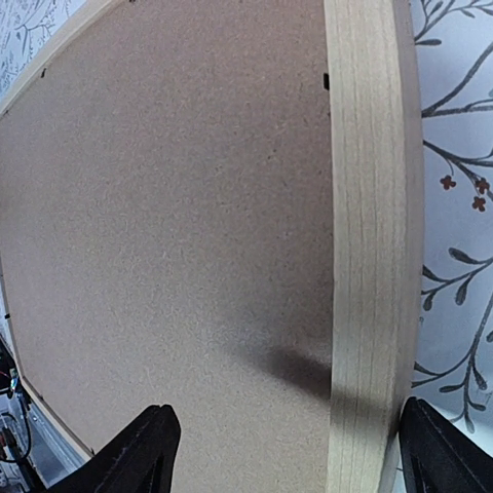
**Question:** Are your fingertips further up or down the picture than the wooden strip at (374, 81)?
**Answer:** down

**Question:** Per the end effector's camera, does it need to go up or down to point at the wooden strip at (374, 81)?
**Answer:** up

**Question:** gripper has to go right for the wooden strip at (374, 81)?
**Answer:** yep

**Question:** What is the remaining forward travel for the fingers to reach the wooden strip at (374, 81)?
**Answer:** approx. 2.4 centimetres

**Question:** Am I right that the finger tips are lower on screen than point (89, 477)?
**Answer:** nope

